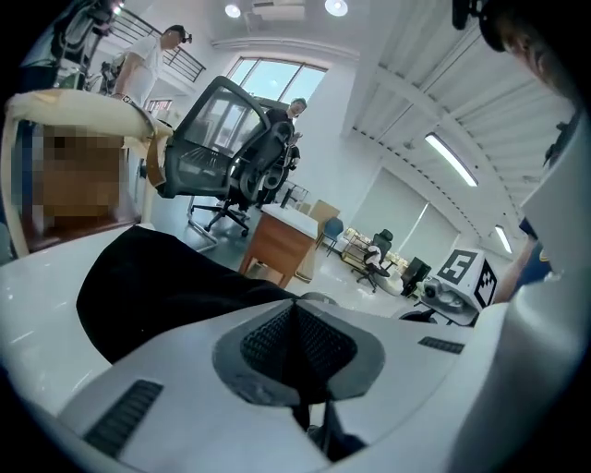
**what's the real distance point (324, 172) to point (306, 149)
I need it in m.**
0.75

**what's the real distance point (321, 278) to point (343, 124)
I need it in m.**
3.13

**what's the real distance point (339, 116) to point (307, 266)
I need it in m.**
3.64

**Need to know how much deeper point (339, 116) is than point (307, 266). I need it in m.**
0.74

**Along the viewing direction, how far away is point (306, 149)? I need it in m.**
3.15

